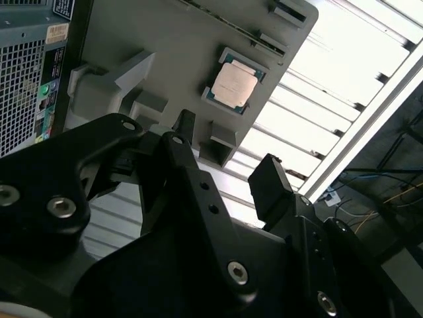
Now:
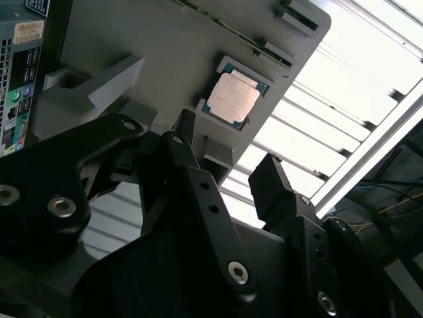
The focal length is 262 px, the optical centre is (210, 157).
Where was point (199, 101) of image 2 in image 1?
[204, 89]
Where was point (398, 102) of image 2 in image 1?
[383, 84]
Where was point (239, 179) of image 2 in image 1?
[242, 160]
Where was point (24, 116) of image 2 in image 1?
[51, 108]
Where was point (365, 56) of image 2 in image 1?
[351, 43]
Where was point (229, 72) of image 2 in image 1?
[230, 62]
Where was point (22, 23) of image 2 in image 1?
[53, 26]
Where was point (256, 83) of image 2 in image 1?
[254, 71]
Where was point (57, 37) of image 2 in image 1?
[79, 37]
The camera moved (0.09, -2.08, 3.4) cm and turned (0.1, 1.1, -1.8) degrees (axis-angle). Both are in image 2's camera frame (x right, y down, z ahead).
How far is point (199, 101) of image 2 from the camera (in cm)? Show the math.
Match in image 1: (204, 89)
Lens distortion: small
Without the rotation = (204, 89) rotated by (-0.1, -1.1, 1.8) degrees = (201, 89)
Parallax in y = 89 − 101 = -12 px
Pixels from centre = 89 − 157 = -68 px
Depth = (focal length × move down − pixels from centre × move ahead) / parallax = (262 × (-2.08) − (-68) × 3.4) / (-12) = (-544.96 − (-231.2)) / (-12) = -313.76 / (-12) = 26.1 cm
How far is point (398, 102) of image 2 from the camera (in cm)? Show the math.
Match in image 1: (383, 84)
Lens distortion: small
Without the rotation = (383, 84) rotated by (-0.1, -1.1, 1.8) degrees = (378, 91)
Parallax in x = 378 − 398 = -20 px
Pixels from centre = 378 − 210 = 168 px
Depth = (focal length × move right − pixels from centre × move ahead) / parallax = (262 × 0.09 − 168 × 3.4) / (-20) = (23.58 − 571.2) / (-20) = -547.62 / (-20) = 27.4 cm
